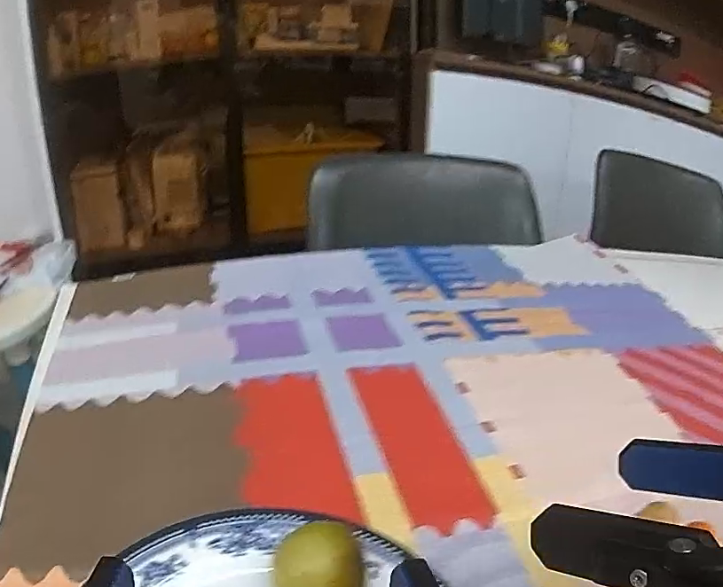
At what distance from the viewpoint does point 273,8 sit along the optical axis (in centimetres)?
128.9

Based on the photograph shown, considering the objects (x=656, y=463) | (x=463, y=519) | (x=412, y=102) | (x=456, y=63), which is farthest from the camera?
(x=412, y=102)

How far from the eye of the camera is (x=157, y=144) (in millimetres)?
1259

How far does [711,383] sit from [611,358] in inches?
5.00

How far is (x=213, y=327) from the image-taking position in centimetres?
50.4

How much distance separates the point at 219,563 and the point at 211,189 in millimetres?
1190

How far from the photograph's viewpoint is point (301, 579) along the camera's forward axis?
8.79 inches

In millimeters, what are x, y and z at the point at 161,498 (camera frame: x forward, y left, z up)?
(306, 125, -126)

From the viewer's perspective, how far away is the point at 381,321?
53.2 cm

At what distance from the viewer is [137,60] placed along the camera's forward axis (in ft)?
3.57

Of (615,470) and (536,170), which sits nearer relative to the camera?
(615,470)

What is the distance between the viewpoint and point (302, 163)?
4.145 ft

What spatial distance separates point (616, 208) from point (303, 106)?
0.80m

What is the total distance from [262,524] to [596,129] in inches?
53.33

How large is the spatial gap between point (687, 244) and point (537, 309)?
2.147ft

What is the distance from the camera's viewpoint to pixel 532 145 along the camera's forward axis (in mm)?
1275

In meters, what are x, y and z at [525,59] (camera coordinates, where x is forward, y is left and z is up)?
(1.565, -0.532, 0.755)

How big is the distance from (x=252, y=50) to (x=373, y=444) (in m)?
1.04

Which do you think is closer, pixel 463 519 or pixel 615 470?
pixel 463 519

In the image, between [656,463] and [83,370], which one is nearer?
[656,463]

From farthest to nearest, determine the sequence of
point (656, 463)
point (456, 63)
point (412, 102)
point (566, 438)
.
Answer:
point (412, 102) → point (456, 63) → point (566, 438) → point (656, 463)

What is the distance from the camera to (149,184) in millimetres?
1269

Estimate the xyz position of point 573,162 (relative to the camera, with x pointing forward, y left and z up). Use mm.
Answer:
(1322, -551, 361)
